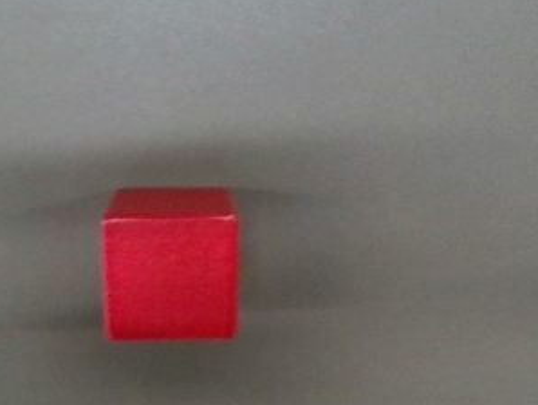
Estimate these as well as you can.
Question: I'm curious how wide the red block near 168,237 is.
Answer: The width across the red block near 168,237 works out to 4.8 cm.

